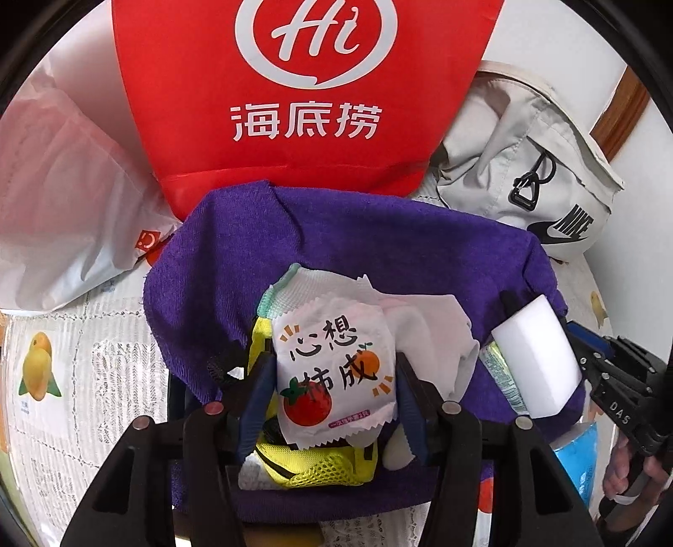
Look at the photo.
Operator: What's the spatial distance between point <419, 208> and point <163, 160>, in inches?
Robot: Approx. 7.9in.
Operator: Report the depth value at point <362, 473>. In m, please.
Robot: Approx. 0.118m.
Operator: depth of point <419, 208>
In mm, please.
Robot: Approx. 197mm.
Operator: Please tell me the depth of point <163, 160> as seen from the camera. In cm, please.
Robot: Approx. 13.6cm.
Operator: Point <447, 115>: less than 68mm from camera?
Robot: No.
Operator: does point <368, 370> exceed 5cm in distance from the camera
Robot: Yes.
